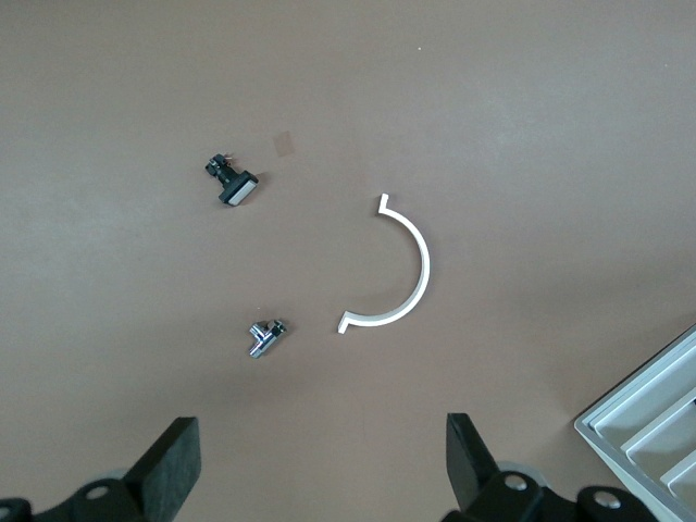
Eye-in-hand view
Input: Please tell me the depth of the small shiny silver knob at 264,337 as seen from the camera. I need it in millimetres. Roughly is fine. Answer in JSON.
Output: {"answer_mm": 566}
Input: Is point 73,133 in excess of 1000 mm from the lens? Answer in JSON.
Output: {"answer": false}
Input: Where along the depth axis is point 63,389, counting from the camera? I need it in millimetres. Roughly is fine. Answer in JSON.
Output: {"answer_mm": 593}
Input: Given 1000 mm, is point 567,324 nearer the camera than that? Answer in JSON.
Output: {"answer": true}
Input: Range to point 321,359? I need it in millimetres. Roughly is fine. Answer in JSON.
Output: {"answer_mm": 589}
